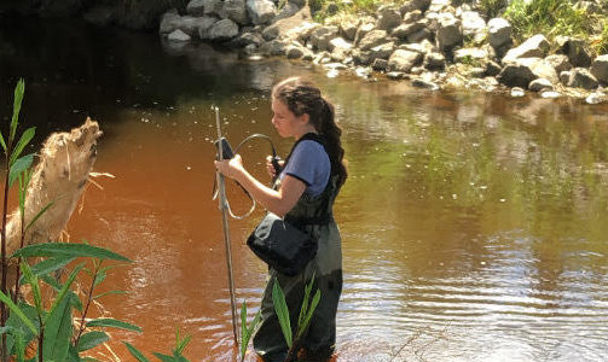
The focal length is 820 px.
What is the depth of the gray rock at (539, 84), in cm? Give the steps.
Edge pixels: (527, 88), (553, 85)
Real size ~ 38.7 cm
Size in pixels = sqrt((553 - 527)**2 + (88 - 85)**2) = 26 px
Depth = focal length * real size / size in pixels = 820 * 38.7 / 26 = 1220.5 cm
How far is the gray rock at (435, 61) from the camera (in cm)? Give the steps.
Edge pixels: (423, 61), (446, 61)
Real size ~ 37.6 cm
Size in pixels = 446 - 423 = 23 px
Depth = focal length * real size / size in pixels = 820 * 37.6 / 23 = 1340.5 cm
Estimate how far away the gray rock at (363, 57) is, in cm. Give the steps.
Edge pixels: (352, 58), (372, 58)
Real size ~ 34.4 cm
Size in pixels = 372 - 352 = 20 px
Depth = focal length * real size / size in pixels = 820 * 34.4 / 20 = 1410.4 cm
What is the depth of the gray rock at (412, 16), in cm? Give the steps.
Edge pixels: (402, 20), (422, 14)
Real size ~ 37.7 cm
Size in pixels = sqrt((422 - 402)**2 + (20 - 14)**2) = 21 px
Depth = focal length * real size / size in pixels = 820 * 37.7 / 21 = 1472.1 cm
